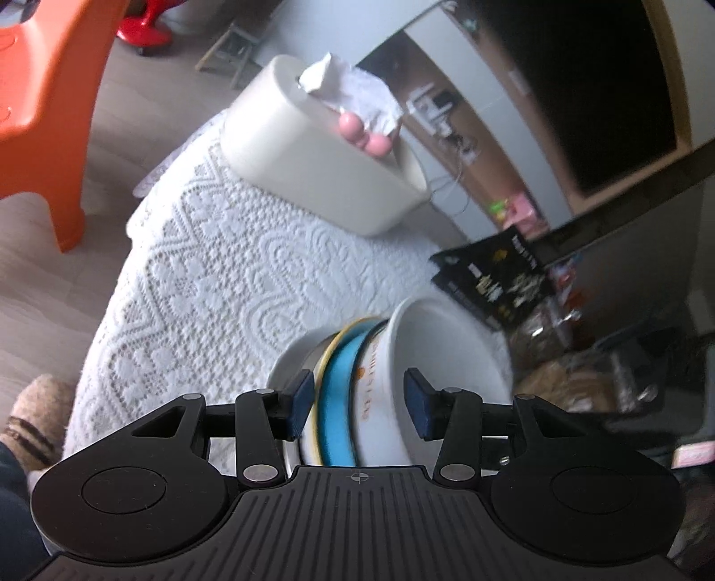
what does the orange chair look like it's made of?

plastic

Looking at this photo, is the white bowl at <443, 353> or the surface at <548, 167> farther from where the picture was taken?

the surface at <548, 167>

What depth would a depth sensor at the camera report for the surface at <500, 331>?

roughly 25.1 inches

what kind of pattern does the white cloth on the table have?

a raised, lacy diamond pattern

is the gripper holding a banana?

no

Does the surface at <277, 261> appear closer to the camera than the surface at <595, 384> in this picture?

yes

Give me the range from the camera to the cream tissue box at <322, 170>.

roughly 12.1 inches

